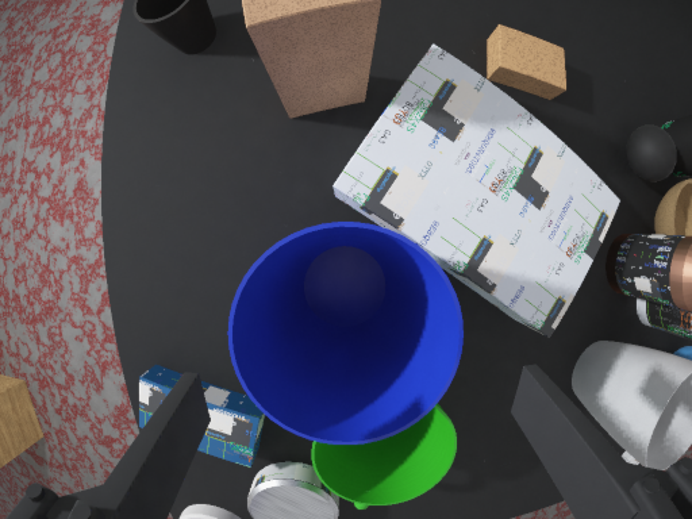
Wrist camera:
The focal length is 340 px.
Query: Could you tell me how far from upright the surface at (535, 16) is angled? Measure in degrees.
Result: ~90°
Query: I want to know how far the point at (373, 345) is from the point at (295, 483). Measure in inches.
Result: ~5.9 in
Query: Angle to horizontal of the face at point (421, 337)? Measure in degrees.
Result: ~85°
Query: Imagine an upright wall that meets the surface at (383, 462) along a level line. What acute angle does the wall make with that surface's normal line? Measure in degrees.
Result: ~84°
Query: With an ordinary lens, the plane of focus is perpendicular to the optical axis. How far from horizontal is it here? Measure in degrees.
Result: ~4°
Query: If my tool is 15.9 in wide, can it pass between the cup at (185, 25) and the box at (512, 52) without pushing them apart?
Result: no
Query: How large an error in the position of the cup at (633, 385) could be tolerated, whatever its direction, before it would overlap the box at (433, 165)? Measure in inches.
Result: ~3.4 in
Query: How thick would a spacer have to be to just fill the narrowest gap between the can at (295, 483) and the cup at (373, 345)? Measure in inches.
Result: ~5.3 in
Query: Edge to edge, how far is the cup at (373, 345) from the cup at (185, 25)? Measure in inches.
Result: ~7.7 in
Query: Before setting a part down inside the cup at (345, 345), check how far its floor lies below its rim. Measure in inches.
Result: ~5.5 in
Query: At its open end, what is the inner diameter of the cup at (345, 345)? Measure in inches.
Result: ~3.5 in
